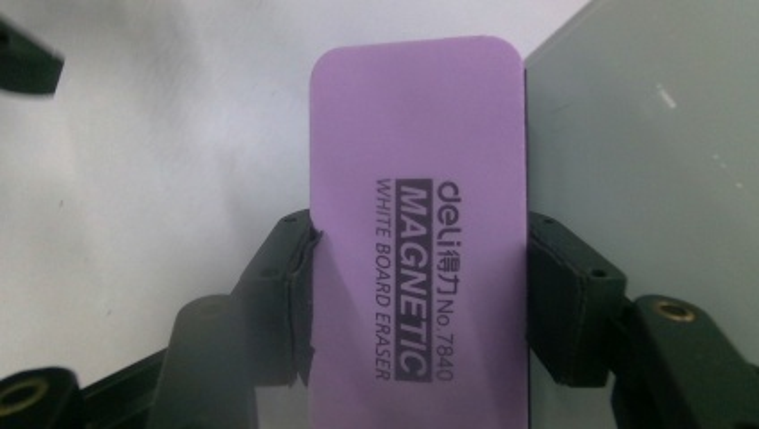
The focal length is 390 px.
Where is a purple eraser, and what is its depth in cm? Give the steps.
Location: (419, 186)
Edges: (324, 233), (525, 233)
Apparent span = 525 - 324 = 201 px
Physical span ≈ 4.5 cm
Distance = focal length * physical span / apparent span = 390 * 4.5 / 201 = 8.7 cm
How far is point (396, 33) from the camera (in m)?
0.24
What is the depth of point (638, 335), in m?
0.06
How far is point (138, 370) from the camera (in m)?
0.06
